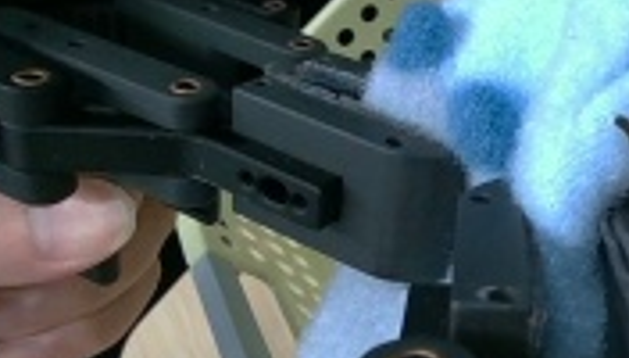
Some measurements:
Query: Please tell me the depth of pixel column 623, row 123 as seen from the camera. [millimeters] Just the number.
Result: 84
Query: How much is the distance from pixel column 98, row 195 to pixel column 384, row 252 in millimeters? Just the number.
Result: 57
Query: Depth ordering question: pixel column 212, row 98 in front of pixel column 623, row 349 relative to the camera? True or false?
Result: false
Query: Compute the depth of pixel column 452, row 34 in camera coordinates. [millimeters] Just the number.
Result: 121
Query: Give an estimate of the distance between pixel column 623, row 123 and pixel column 112, row 277. [millimeters] Just the number.
Result: 122
Query: Camera distance of pixel column 98, row 195 in millimeters? Just the number.
Result: 150
Query: Need to know the nearer one: pixel column 112, row 277 or pixel column 384, row 252.
Result: pixel column 384, row 252
